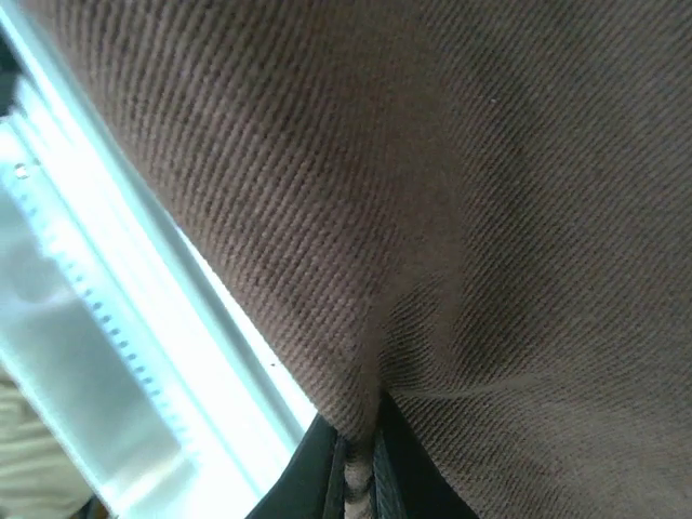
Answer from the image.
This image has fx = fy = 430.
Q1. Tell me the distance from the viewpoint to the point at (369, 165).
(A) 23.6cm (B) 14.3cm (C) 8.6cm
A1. (C) 8.6cm

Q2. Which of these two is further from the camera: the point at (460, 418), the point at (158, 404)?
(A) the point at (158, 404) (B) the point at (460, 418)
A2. (A) the point at (158, 404)

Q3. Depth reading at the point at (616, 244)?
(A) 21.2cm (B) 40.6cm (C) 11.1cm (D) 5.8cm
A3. (C) 11.1cm

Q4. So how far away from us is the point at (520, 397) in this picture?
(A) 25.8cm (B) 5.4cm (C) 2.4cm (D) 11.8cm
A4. (D) 11.8cm

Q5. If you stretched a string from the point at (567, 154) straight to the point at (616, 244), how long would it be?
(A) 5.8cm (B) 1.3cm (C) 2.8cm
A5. (C) 2.8cm

